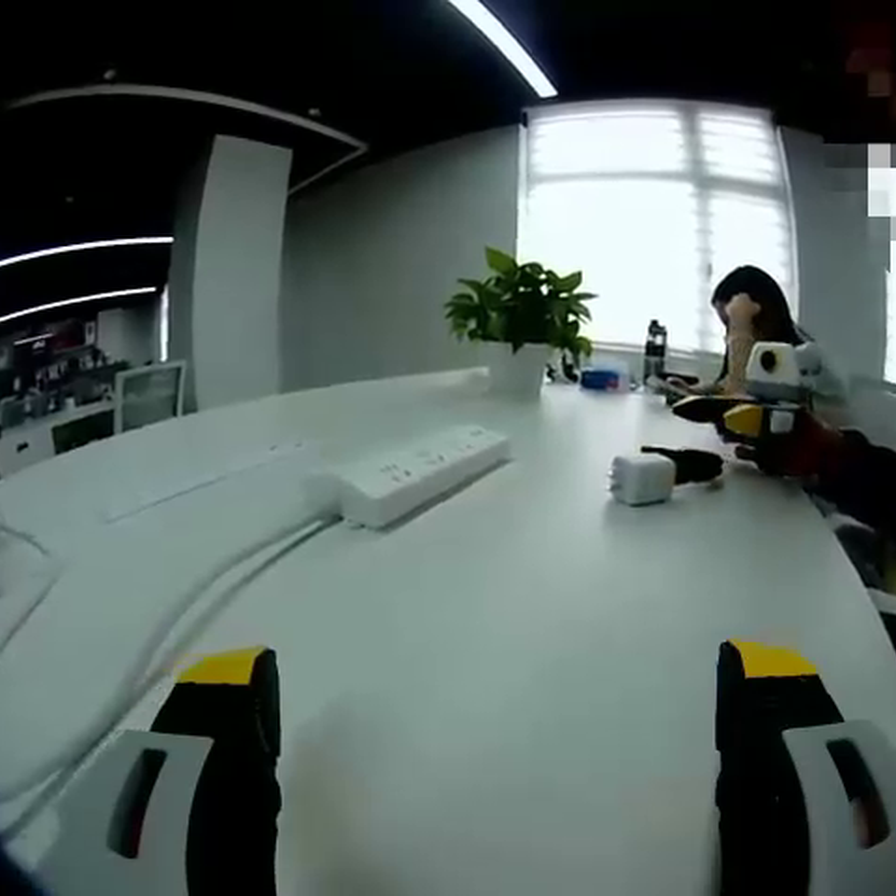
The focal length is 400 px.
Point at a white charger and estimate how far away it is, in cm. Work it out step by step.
Position in the image: (641, 476)
Edge pixels: (643, 454), (643, 503)
Size in the image = 503 - 454 = 49 px
Real size ≈ 4.0 cm
Distance from the camera = focal length × real size / size in the image = 400 × 4.0 / 49 = 32.7 cm
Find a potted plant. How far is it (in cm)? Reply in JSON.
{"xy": [529, 312], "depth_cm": 85.1}
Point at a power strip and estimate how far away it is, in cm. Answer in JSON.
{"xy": [387, 486], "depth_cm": 27.1}
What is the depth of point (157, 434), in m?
0.544
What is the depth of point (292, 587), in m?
0.194
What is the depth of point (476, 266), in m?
2.340
